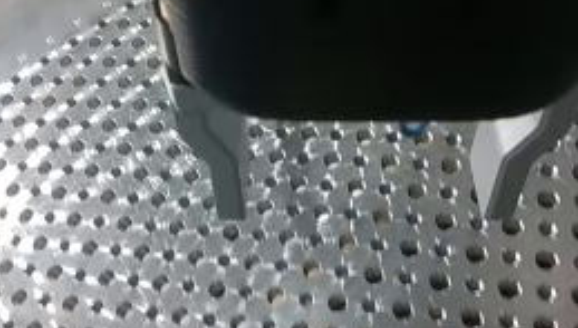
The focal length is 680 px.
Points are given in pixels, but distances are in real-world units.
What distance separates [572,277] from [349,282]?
0.092m

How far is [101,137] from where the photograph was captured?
0.370 metres

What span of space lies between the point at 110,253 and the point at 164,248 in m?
0.028

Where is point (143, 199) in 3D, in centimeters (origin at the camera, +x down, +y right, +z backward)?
(1.8, -7.3, -34.3)

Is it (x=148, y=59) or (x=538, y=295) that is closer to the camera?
(x=538, y=295)

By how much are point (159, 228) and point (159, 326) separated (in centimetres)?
5.0

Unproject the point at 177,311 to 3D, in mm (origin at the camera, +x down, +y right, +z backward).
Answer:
(67, -51, -308)

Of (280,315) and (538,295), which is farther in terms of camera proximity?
(280,315)

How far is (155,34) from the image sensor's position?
40.0 centimetres

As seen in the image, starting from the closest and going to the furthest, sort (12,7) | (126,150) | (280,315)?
(280,315), (126,150), (12,7)

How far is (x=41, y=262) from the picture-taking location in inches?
13.37

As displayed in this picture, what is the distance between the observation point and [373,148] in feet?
1.068

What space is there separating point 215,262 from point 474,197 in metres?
0.123

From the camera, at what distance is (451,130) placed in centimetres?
32.0

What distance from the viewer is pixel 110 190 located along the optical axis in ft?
1.153

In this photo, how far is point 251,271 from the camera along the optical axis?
1.015 ft

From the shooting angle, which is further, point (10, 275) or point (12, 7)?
point (12, 7)

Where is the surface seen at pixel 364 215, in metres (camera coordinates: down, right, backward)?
(0.024, 0.035, -0.309)

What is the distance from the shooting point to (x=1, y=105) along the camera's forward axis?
15.72 inches

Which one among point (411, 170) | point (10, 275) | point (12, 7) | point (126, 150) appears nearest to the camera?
point (411, 170)

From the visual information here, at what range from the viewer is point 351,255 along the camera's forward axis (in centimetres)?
30.1

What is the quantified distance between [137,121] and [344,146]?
0.117m

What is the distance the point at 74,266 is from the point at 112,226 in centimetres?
2.6
